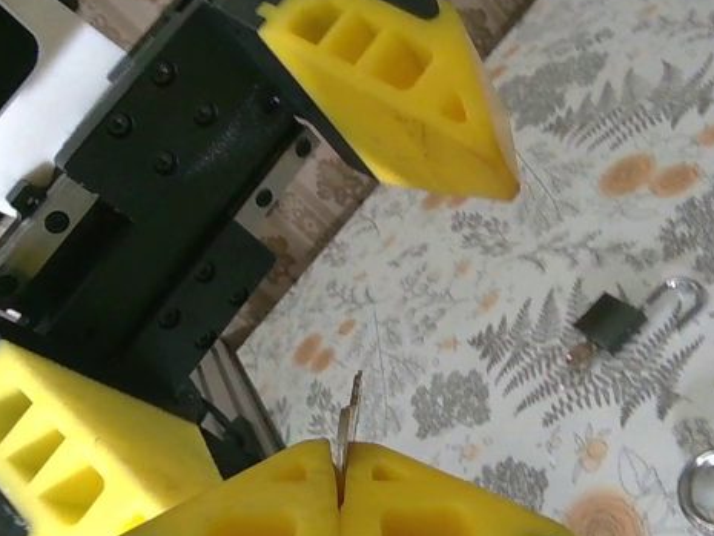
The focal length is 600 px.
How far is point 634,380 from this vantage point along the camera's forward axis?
320mm

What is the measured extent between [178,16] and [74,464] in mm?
102

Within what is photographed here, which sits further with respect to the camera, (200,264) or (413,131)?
(200,264)

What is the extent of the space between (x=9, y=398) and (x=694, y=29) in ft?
1.788

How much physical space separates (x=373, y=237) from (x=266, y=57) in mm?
520

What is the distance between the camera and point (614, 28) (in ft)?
1.893

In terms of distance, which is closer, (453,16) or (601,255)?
(453,16)

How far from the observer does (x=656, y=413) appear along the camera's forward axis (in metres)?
0.299

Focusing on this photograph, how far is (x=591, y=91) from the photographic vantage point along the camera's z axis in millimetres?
534

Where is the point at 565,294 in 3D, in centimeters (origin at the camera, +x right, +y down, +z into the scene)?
(13.6, 1.7, 39.6)

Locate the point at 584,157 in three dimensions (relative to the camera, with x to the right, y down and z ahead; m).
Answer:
(0.180, -0.088, 0.479)

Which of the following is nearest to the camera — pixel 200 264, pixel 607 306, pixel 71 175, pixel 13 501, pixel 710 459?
pixel 13 501

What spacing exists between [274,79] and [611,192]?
34.1 cm

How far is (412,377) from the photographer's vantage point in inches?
17.85

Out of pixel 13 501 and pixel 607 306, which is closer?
pixel 13 501

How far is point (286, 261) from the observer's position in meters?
0.812

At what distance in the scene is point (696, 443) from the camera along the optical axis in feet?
0.911

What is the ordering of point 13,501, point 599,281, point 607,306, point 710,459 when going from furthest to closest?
point 599,281 → point 607,306 → point 710,459 → point 13,501

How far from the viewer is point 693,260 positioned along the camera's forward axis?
34.2cm

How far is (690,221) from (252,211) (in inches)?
11.65

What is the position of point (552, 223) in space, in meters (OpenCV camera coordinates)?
(0.146, -0.034, 0.454)

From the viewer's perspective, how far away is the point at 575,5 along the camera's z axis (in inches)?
26.62

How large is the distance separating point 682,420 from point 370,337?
0.919ft
